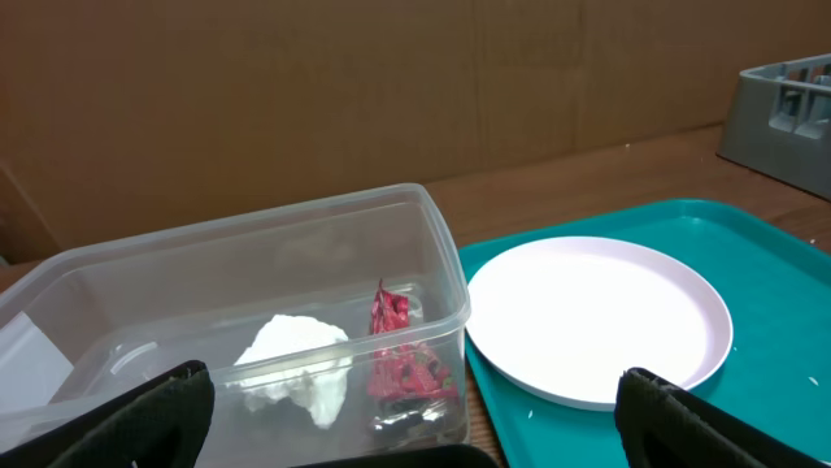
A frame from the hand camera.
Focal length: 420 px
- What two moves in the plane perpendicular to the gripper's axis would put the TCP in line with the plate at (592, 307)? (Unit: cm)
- 14.2 cm to the right and 12.8 cm down
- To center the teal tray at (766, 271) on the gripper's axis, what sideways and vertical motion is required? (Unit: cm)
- 29.3 cm to the right and 10.8 cm down
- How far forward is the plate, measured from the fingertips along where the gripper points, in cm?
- 20.7 cm
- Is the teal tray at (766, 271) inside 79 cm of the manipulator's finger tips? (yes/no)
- yes
